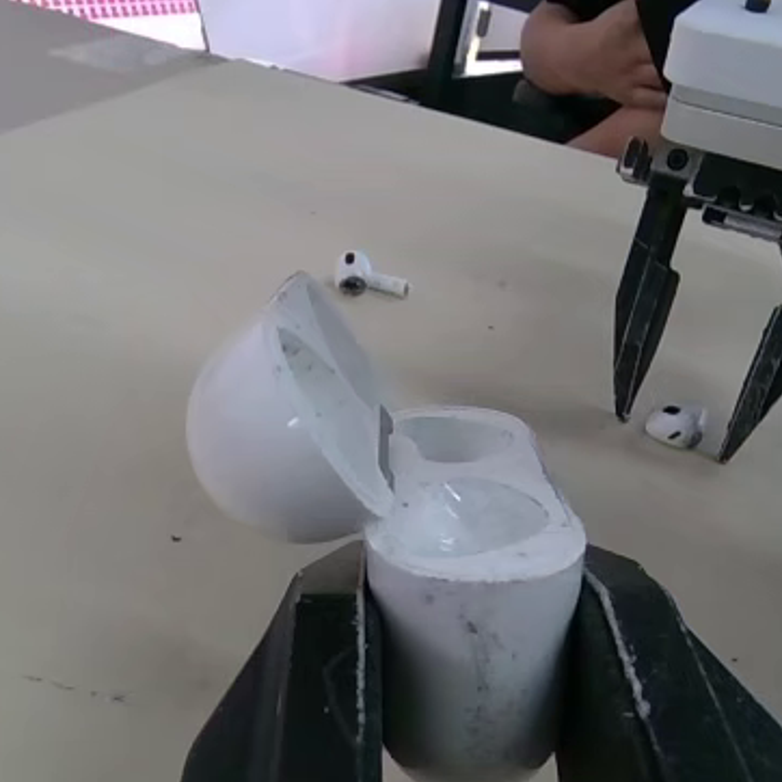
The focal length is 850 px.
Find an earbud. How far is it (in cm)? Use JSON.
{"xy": [355, 277], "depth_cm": 31.4}
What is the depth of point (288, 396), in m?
0.066
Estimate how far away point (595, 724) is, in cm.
7.1
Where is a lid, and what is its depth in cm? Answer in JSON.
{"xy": [288, 424], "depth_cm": 6.6}
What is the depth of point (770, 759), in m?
0.063
